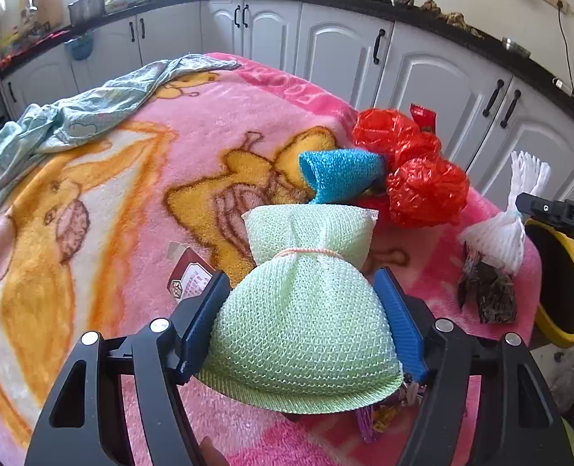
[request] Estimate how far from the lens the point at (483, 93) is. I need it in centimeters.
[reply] 48.1 cm
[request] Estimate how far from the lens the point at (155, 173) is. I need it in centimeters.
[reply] 24.2 cm
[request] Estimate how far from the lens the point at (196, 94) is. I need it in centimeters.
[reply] 35.8 cm
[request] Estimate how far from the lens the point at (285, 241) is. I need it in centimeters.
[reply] 13.5 cm
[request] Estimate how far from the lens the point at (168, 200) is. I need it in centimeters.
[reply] 22.3 cm
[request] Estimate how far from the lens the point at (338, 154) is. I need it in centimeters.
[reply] 18.5 cm
